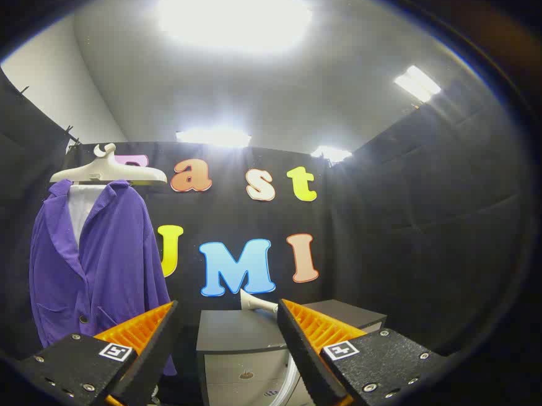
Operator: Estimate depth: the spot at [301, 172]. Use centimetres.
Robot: 135.6 centimetres from the camera.
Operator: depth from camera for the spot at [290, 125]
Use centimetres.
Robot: Approximately 328.2 centimetres.
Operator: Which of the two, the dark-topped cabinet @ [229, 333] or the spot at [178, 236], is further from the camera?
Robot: The spot at [178, 236], by depth.
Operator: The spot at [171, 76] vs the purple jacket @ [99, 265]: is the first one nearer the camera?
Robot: no
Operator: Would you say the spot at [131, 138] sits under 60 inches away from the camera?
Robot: no
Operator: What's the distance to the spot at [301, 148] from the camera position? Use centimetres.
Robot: 389.7 centimetres from the camera.
